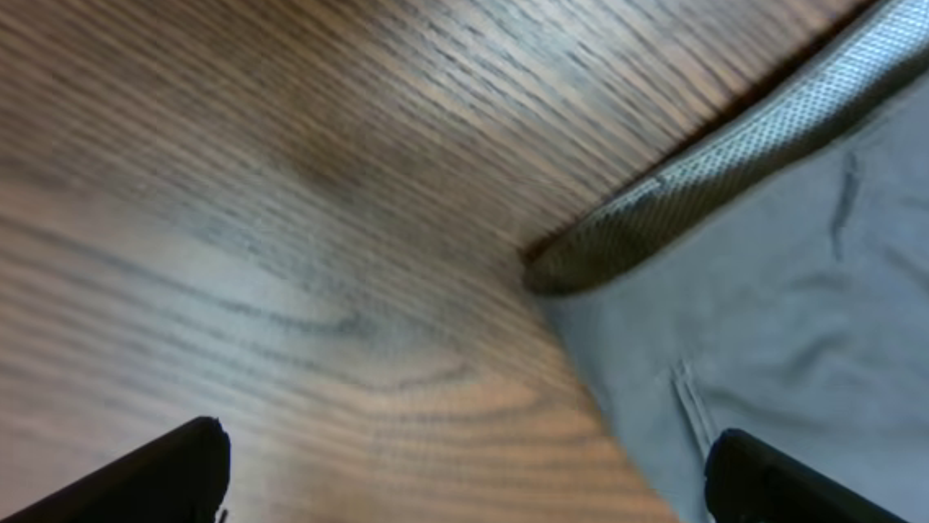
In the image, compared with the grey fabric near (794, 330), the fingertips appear lower.
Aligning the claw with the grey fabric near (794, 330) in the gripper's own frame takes 11.0 centimetres to the right and 2.7 centimetres down.
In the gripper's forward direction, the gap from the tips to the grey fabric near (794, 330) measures 7.9 centimetres.
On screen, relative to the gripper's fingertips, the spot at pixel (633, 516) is lower.
